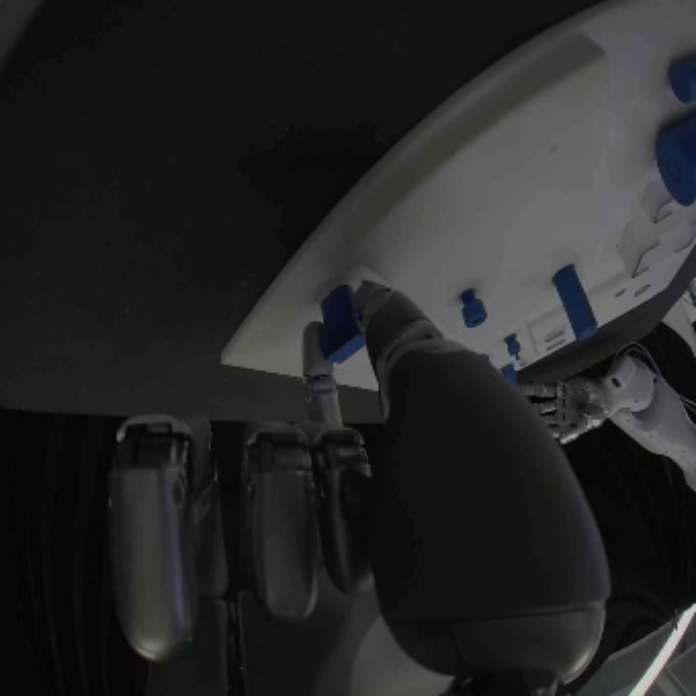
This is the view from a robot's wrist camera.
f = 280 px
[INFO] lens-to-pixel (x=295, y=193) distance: 102 millimeters.
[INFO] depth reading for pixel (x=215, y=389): 213 millimeters.
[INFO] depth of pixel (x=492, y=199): 92 millimeters.
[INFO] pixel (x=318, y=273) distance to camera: 130 millimeters.
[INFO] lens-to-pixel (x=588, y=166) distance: 78 millimeters.
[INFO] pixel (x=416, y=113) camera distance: 83 millimeters.
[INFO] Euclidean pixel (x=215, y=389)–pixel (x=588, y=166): 262 millimeters.
